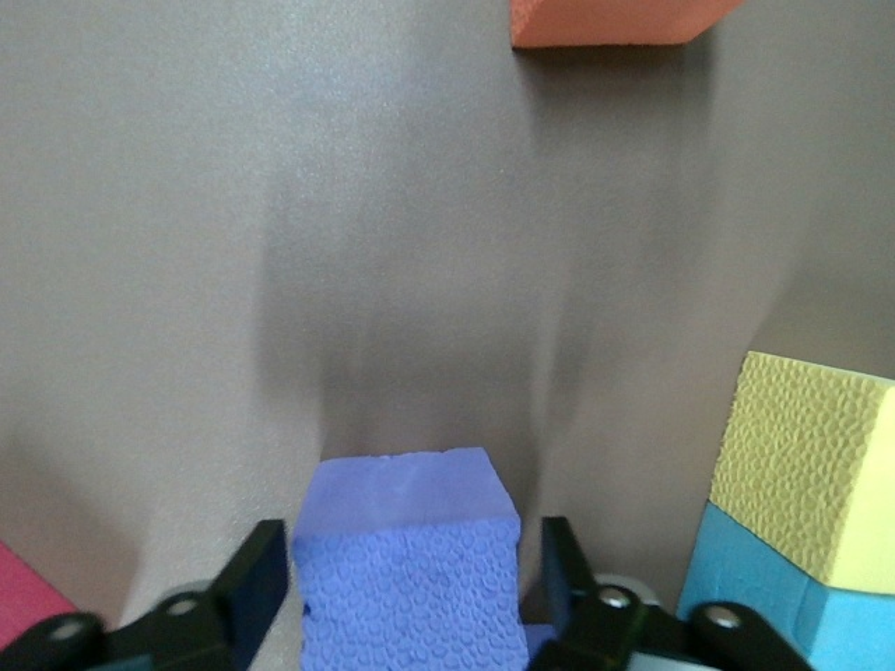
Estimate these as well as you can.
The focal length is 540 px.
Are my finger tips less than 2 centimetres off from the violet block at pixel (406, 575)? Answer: nope
